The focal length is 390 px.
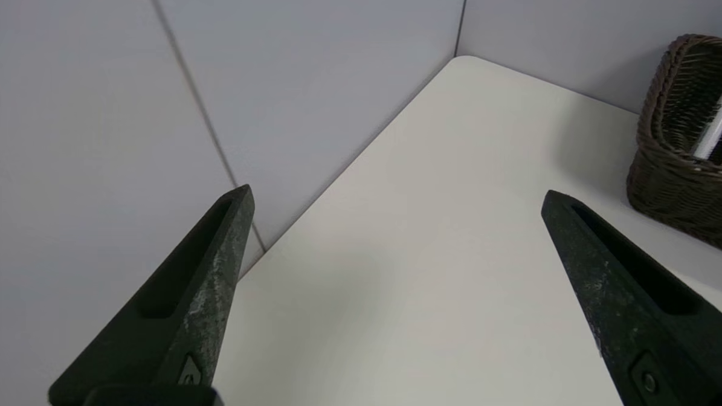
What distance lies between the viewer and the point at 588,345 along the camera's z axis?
1.008ft

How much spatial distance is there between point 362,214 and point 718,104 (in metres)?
0.360

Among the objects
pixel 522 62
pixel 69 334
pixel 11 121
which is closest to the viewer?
pixel 11 121

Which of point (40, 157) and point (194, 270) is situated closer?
point (194, 270)

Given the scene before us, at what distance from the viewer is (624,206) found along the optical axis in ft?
1.283

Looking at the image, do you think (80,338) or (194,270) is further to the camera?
(80,338)

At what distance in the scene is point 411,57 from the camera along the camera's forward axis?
1.493ft

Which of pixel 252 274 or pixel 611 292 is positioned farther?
pixel 252 274

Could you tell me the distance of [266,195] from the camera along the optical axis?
0.332 meters

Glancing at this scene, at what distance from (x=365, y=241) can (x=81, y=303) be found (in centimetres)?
22.5

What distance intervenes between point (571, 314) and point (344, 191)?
0.241 m

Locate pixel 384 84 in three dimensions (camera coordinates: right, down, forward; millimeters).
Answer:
(26, -129, 427)

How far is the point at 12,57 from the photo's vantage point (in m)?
0.151

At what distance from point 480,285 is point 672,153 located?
0.601ft

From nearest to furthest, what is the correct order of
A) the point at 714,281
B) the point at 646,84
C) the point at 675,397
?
the point at 675,397 < the point at 714,281 < the point at 646,84

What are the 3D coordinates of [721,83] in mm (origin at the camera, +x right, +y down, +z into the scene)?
(373, -124, 395)

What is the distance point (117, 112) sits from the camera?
193mm

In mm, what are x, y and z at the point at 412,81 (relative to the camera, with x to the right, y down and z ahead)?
(66, -152, 492)

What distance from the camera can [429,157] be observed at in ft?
1.440

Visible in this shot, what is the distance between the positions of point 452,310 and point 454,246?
6.5 centimetres

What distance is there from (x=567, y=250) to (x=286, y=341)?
0.858 feet

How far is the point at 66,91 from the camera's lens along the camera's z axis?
0.170m

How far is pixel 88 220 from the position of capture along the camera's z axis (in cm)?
20.4
